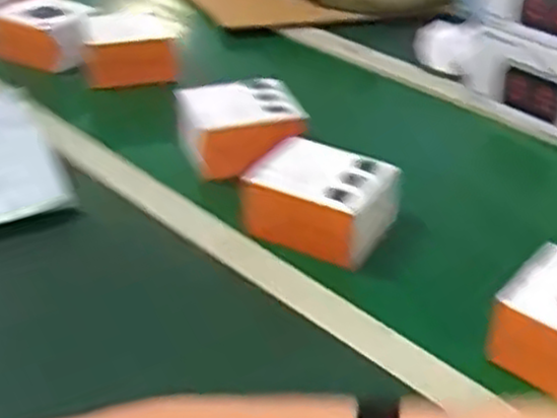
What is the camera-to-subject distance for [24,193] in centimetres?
77.1

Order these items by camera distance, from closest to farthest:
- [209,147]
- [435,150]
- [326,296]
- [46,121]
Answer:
[326,296]
[209,147]
[46,121]
[435,150]

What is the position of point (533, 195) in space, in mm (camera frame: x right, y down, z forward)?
(323, -17, 990)

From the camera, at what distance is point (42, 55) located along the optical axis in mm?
1065

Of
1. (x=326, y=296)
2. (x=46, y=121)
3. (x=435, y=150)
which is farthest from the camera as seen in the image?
(x=435, y=150)

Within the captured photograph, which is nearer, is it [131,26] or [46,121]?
[46,121]

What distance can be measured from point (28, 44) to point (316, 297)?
600 mm

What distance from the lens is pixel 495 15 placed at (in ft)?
2.929

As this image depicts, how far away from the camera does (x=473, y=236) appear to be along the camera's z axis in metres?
1.043

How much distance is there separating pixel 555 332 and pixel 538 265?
2.58 inches

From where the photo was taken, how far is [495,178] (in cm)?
100.7

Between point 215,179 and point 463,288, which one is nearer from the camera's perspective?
point 215,179

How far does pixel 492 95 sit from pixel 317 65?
0.244m

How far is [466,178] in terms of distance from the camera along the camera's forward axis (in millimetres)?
1024

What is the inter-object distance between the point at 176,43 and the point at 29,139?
26.9 centimetres

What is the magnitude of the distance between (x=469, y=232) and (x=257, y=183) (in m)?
0.417

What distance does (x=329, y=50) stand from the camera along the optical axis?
1.082m

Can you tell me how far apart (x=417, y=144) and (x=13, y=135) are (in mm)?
503

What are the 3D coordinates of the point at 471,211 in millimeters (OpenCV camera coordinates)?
(255, 3, 1035)

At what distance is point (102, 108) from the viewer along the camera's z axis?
106.6 cm

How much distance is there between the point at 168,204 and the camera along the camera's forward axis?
796 mm

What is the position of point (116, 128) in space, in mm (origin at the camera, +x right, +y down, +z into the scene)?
(-218, -109, 1083)

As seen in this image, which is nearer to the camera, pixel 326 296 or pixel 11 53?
pixel 326 296
